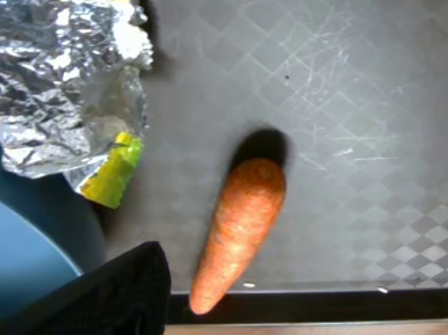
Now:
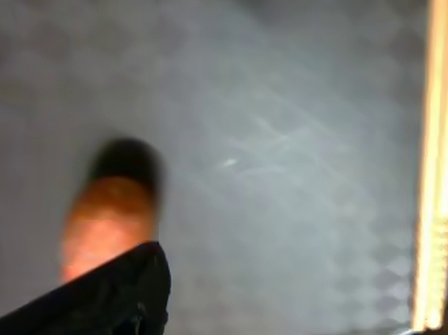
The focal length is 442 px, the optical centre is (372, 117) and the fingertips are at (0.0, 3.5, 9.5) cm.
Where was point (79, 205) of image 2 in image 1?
[231, 178]
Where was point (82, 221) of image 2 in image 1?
[234, 190]
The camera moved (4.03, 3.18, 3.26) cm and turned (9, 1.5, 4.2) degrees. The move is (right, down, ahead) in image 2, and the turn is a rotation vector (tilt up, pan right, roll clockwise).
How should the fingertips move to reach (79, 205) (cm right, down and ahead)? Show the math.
In image 1: (231, 178)
Lens distortion: small
Corrected for the turn = (231, 178) rotated by (-9, -1.5, -4.2) degrees = (220, 263)
Disparity in x = 220 − 79 = 141 px
Pixels from centre = 220 − 372 = -152 px
Depth = (focal length × move right − pixels from centre × move ahead) ÷ disparity = (442 × 4.03 − (-152) × 3.26) ÷ 141 = (1781.26 − (-495.52)) ÷ 141 = 2276.78 ÷ 141 = 16.1 cm
Right of the camera ≈ -10.8 cm
Down from the camera ≈ 3.3 cm
From the fingertips = (right, down, depth) − fingertips = (-10.8, 3.3, 16.1) − (0.0, 3.5, 9.5) = (-10.8, -0.2, 6.6) cm
Between the fingers? no
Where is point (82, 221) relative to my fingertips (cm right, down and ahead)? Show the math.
In image 1: (234, 190)
Lens distortion: small
Corrected for the turn = (234, 190) rotated by (-9, -1.5, -4.2) degrees = (224, 276)
Disparity in x = 224 − 82 = 142 px
Pixels from centre = 224 − 372 = -148 px
Depth = (focal length × move right − pixels from centre × move ahead) ÷ disparity = (442 × 4.03 − (-148) × 3.26) ÷ 142 = (1781.26 − (-482.48)) ÷ 142 = 2263.74 ÷ 142 = 15.9 cm
Right of the camera ≈ -10.6 cm
Down from the camera ≈ 3.8 cm
From the fingertips = (right, down, depth) − fingertips = (-10.6, 3.8, 15.9) − (0.0, 3.5, 9.5) = (-10.6, 0.3, 6.4) cm
Between the fingers? no
